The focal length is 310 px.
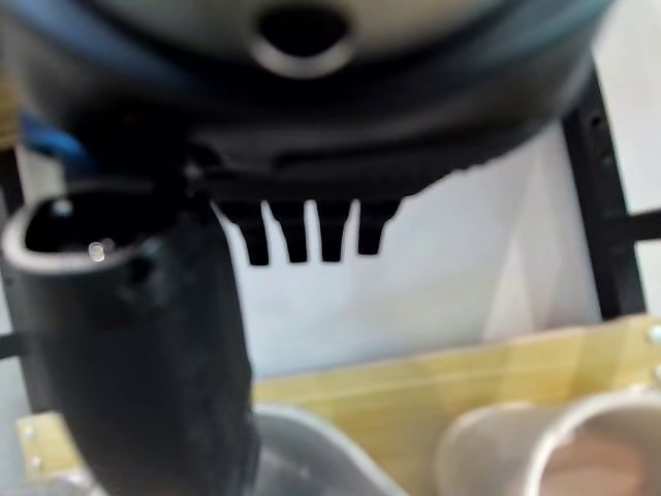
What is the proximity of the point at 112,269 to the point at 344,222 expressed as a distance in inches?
3.29

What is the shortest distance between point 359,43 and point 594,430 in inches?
8.57

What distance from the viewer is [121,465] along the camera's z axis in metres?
0.07

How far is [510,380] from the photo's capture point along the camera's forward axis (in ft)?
0.74

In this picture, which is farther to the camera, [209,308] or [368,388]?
[368,388]

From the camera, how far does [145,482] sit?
0.229ft

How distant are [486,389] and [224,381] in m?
0.22

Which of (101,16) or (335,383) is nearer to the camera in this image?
(101,16)

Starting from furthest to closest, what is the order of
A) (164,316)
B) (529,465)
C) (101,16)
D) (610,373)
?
1. (610,373)
2. (529,465)
3. (164,316)
4. (101,16)

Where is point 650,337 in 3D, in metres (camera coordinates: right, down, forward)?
(0.228, 0.055, 0.216)

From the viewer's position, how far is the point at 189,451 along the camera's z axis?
0.230ft

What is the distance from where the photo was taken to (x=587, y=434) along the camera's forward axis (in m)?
0.17

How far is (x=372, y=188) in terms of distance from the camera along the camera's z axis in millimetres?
67

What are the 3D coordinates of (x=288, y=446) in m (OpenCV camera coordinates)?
(-0.027, 0.130, 0.217)

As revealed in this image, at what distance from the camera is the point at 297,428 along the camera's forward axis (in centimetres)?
22.0

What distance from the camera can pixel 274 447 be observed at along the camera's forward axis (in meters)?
0.22

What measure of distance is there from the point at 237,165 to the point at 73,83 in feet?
0.08

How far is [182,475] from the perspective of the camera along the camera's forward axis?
0.235ft

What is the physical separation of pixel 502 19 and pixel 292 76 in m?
0.03

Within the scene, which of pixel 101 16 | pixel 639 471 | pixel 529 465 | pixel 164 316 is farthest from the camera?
pixel 639 471

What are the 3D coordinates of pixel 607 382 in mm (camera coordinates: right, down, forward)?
(197, 87, 217)

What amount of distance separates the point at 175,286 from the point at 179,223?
0.01 meters

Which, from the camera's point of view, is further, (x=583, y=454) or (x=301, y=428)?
(x=301, y=428)
